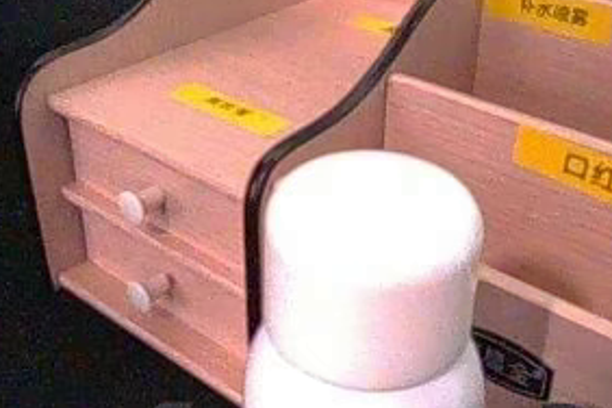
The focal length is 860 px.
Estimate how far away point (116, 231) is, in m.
0.325
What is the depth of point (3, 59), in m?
0.550
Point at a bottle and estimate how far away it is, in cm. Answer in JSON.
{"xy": [363, 372], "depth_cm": 13.3}
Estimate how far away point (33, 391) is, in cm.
29.6
